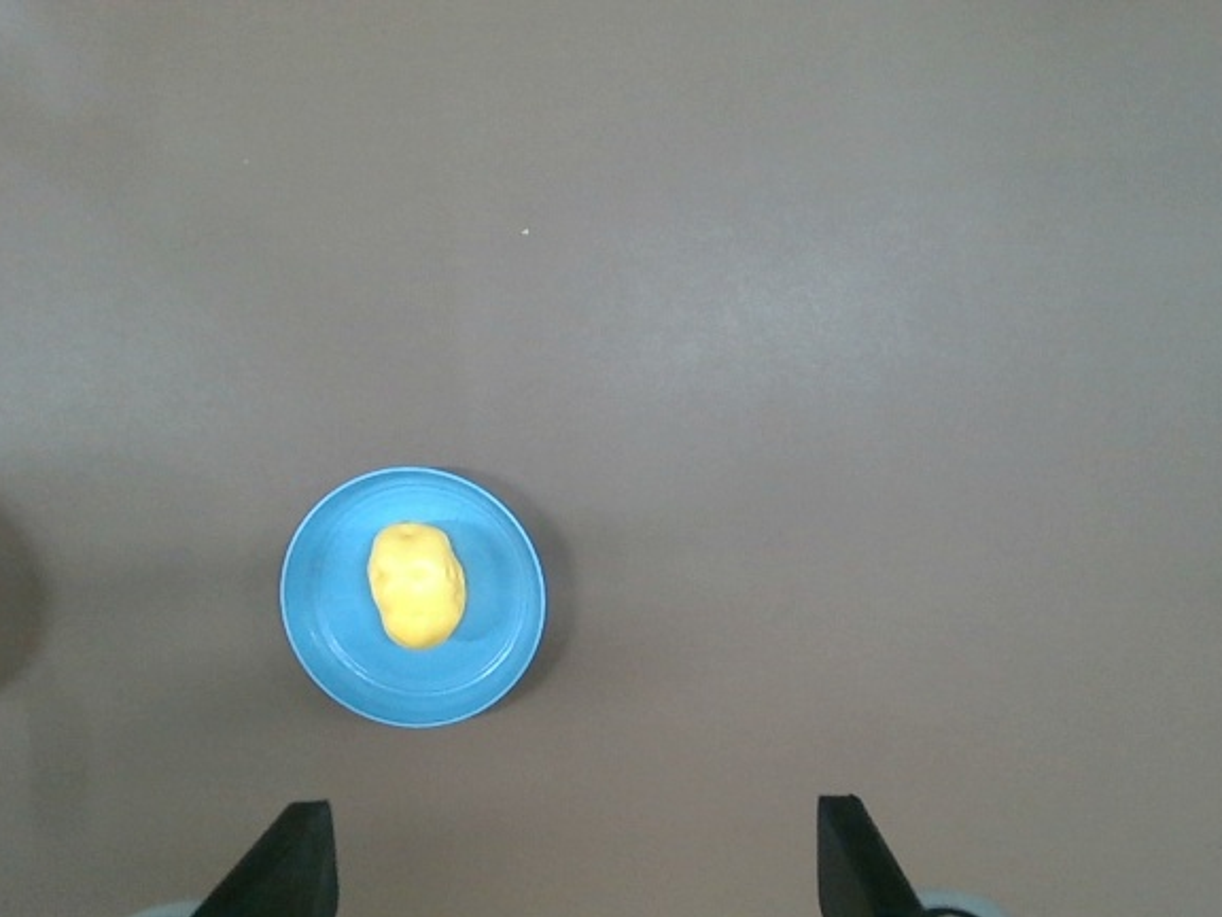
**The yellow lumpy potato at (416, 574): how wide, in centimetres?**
Close to 6.8 cm.

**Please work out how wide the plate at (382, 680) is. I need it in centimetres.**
Somewhere near 19.5 cm.

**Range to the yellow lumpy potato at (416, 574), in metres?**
About 0.581 m from the camera.

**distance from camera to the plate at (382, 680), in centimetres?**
The camera is 62.7 cm from the plate at (382, 680).

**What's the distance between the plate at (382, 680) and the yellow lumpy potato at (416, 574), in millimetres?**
It comes to 104 mm.

